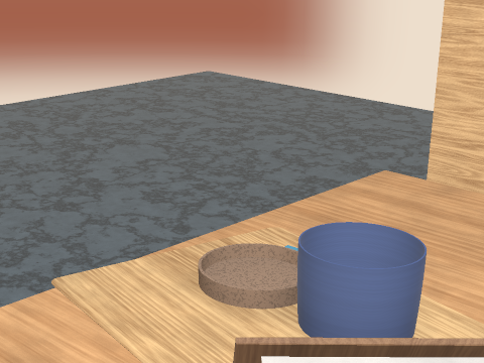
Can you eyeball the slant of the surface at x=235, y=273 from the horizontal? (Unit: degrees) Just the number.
0
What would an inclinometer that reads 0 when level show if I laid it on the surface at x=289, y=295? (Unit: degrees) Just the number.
87
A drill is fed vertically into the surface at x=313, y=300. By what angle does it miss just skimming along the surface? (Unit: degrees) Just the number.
3
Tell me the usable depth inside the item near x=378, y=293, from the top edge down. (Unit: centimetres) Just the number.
6.3
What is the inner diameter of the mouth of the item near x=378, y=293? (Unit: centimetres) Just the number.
9.2
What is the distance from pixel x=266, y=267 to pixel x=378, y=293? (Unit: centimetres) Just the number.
16.4
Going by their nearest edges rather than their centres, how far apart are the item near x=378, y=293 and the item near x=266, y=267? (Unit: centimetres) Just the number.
0.6
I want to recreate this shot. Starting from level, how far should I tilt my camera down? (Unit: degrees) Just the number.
17
